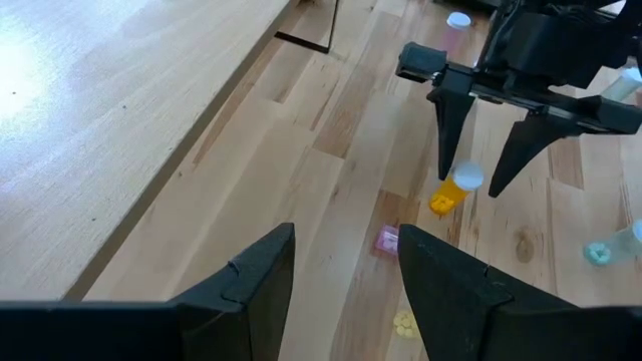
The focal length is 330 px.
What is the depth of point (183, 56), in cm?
19.3
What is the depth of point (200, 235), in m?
0.291
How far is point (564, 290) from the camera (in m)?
0.303
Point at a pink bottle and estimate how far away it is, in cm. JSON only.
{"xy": [457, 21], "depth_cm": 40.0}
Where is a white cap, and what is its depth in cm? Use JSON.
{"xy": [468, 173], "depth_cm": 28.1}
